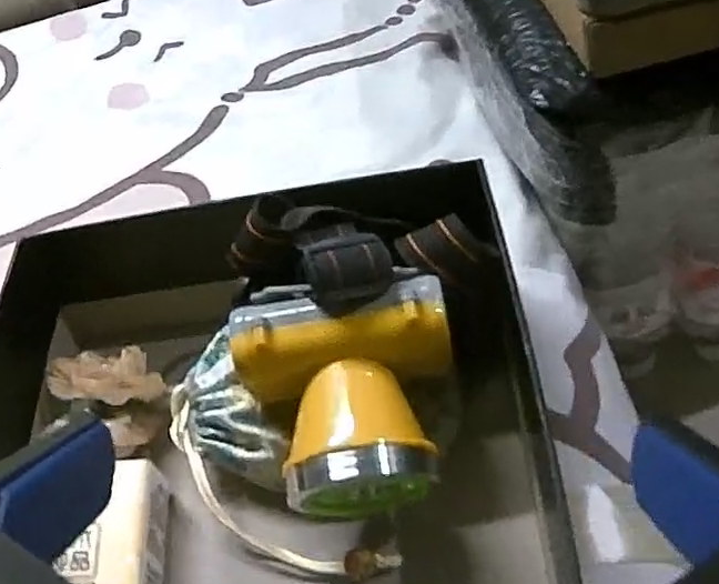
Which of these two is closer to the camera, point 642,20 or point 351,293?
point 351,293

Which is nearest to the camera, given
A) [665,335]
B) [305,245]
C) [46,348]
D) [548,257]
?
[305,245]

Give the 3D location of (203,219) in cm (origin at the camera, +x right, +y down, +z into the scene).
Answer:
(-6.3, -2.9, 32.8)

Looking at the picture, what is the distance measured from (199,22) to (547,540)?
0.44m

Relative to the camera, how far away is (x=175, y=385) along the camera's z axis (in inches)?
13.77

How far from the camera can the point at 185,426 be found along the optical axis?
1.019 ft

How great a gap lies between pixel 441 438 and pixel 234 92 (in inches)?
11.14

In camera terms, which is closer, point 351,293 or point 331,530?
point 351,293

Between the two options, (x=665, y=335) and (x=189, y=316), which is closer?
(x=189, y=316)

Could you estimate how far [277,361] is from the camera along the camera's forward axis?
27.1 centimetres

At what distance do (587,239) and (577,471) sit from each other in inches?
4.80

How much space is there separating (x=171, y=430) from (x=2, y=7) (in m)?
0.49

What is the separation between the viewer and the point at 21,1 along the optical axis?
2.062 feet

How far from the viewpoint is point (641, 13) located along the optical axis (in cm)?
29.1

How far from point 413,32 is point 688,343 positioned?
0.26 meters

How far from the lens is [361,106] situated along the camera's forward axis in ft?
1.51

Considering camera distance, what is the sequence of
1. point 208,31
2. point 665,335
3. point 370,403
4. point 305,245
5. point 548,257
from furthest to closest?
point 208,31
point 665,335
point 548,257
point 305,245
point 370,403

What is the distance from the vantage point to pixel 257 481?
0.30 meters

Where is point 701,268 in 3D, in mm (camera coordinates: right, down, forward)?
(174, -10, 395)

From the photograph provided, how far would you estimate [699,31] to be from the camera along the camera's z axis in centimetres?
29.8

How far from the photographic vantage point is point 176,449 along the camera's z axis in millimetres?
329

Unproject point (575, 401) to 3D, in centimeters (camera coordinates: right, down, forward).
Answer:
(8.6, 4.5, 32.1)

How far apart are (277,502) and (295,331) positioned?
7.7 centimetres
